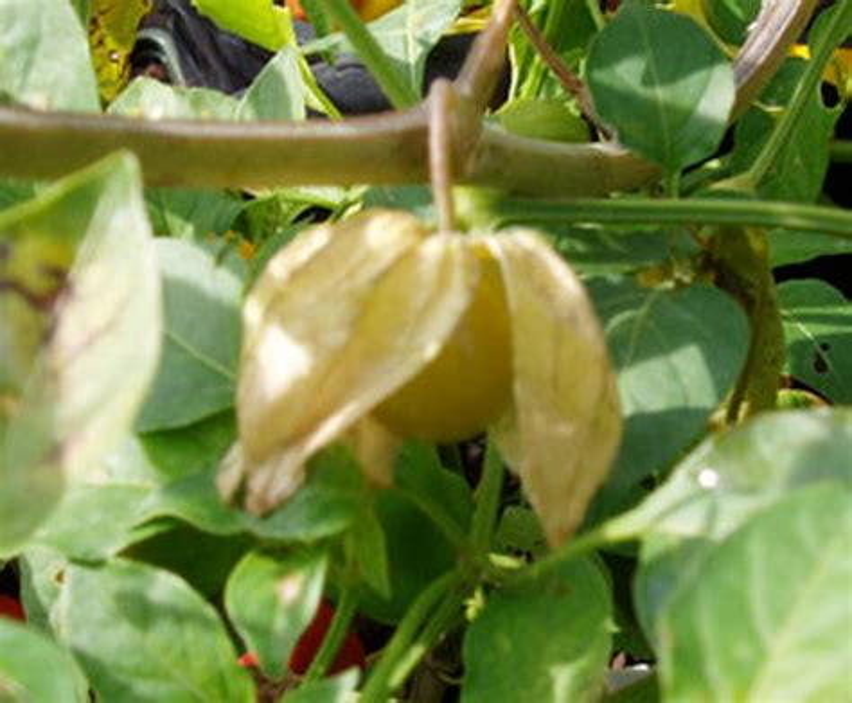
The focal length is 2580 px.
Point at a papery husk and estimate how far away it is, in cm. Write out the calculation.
Position in the image: (556, 385)
Edges: (534, 234), (570, 533)
Size in the image = √((570 − 534)² + (533 − 234)²) = 301 px
Physical size ≈ 3.0 cm
Distance = focal length × physical size ÷ size in the image = 2580 × 3.0 ÷ 301 = 25.7 cm
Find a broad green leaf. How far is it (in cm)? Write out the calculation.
Position in the image: (286, 522)
Edges: (144, 513), (365, 497)
Size in the image = √((365 − 144)² + (513 − 497)²) = 222 px
Physical size ≈ 2.3 cm
Distance = focal length × physical size ÷ size in the image = 2580 × 2.3 ÷ 222 = 26.7 cm
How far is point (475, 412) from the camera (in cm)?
26.3
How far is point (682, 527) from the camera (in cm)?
25.4
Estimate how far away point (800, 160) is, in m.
0.402
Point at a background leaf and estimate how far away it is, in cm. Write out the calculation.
Position in the image: (665, 369)
Edges: (622, 498), (682, 290)
Size in the image = √((682 − 622)² + (498 − 290)²) = 216 px
Physical size ≈ 2.5 cm
Distance = focal length × physical size ÷ size in the image = 2580 × 2.5 ÷ 216 = 29.9 cm
